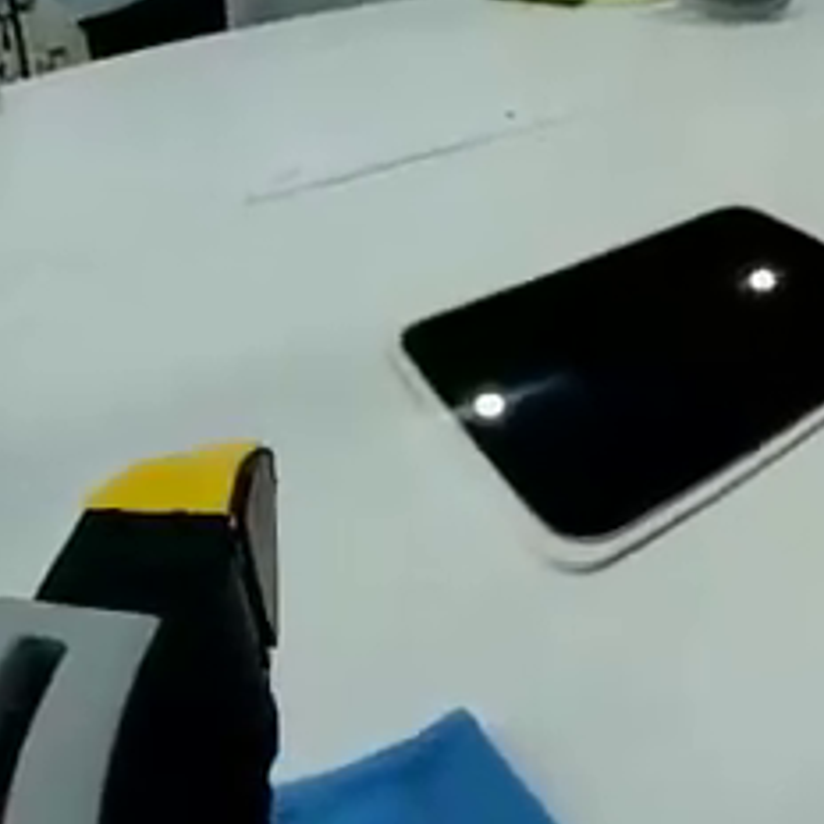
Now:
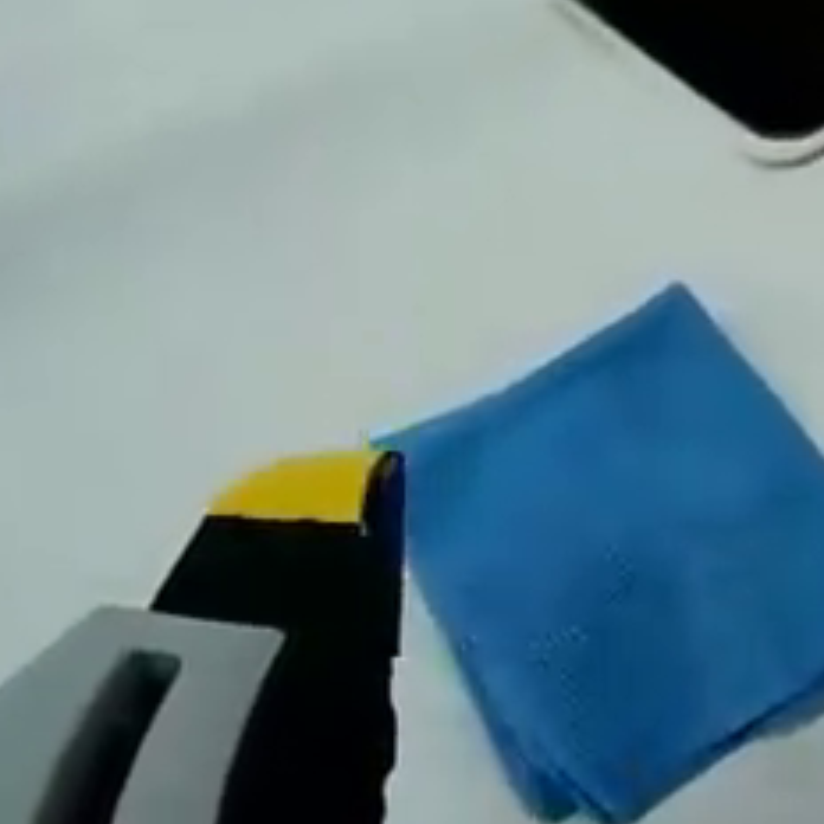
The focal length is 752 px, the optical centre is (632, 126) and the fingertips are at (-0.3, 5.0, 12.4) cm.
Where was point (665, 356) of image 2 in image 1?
[450, 779]
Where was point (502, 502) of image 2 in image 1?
out of view
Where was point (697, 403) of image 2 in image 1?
out of view
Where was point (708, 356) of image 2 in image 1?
[488, 781]
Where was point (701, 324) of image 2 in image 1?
[482, 751]
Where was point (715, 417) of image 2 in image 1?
out of view
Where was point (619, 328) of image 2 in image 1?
[409, 747]
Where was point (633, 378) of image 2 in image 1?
[422, 794]
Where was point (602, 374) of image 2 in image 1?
[395, 786]
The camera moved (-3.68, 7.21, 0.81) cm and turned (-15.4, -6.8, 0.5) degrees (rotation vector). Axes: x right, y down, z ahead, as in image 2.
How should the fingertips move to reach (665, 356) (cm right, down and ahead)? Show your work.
Match in image 1: (450, 779)
Lens distortion: too large to triangulate
Estimated depth ≈ 17.3 cm
Right of the camera ≈ 0.8 cm
Down from the camera ≈ 5.5 cm
From the fingertips = (right, down, depth) - fingertips = (0.8, 5.5, 17.3) - (-0.3, 5.0, 12.4) = (1.1, 0.5, 4.9) cm
Between the fingers? no
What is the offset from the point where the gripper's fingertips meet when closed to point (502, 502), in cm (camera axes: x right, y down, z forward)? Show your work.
Match in image 1: out of view, so can't triangulate
Estimated depth ≈ 14.8 cm
Right of the camera ≈ -2.8 cm
Down from the camera ≈ 8.2 cm
From the fingertips = (right, down, depth) - fingertips = (-2.8, 8.2, 14.8) - (-0.3, 5.0, 12.4) = (-2.5, 3.2, 2.4) cm
Between the fingers? no
